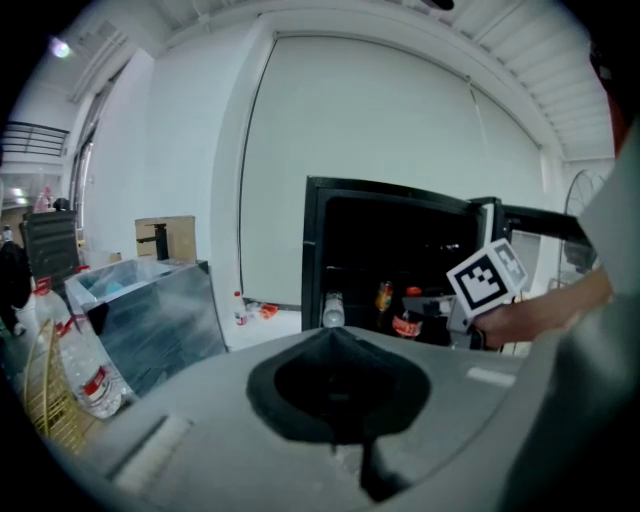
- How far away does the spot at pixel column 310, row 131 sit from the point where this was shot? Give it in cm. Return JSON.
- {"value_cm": 70.2}
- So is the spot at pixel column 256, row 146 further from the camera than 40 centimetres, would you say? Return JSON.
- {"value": true}
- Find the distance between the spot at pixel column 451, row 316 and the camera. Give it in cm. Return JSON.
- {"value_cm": 15.6}
